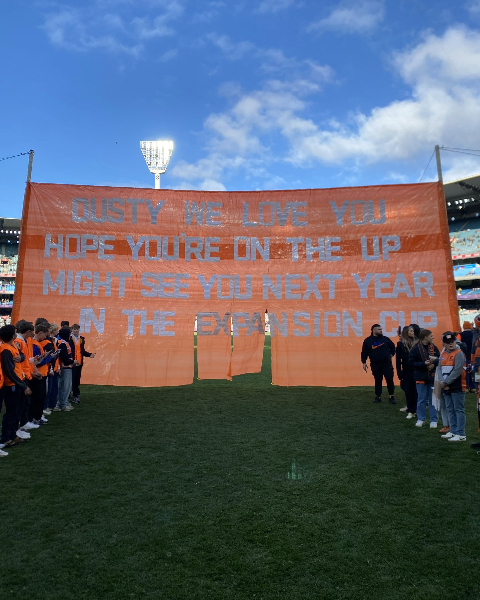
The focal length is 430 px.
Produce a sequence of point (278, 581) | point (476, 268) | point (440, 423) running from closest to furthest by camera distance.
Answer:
point (278, 581)
point (440, 423)
point (476, 268)

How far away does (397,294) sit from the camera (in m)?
9.71

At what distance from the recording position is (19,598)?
279 centimetres

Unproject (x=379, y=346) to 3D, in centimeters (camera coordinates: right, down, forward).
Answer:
(287, 96, 895)

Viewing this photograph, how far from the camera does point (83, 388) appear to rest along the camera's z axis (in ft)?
38.5

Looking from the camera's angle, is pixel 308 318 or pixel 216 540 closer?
pixel 216 540

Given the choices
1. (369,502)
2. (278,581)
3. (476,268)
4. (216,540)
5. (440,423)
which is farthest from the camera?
(476,268)

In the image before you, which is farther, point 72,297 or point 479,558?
point 72,297

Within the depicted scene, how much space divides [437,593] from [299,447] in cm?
322

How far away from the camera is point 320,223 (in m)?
10.1

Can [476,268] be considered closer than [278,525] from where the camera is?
No

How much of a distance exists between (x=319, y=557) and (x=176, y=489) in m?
1.79

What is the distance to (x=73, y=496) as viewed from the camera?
14.4 ft

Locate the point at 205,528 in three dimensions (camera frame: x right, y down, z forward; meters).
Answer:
(-0.29, 1.95, 3.71)

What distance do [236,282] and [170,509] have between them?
252 inches

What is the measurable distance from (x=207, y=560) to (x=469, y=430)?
17.7 ft

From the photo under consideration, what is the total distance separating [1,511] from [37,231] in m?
7.14

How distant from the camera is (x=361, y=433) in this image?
6695mm

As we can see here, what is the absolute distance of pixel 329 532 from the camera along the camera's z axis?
363cm

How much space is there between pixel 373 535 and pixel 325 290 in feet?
22.1

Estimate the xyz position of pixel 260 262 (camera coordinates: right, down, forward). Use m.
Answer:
(0.48, -0.88, 10.08)

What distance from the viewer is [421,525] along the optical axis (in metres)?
3.76

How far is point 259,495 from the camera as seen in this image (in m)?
4.37
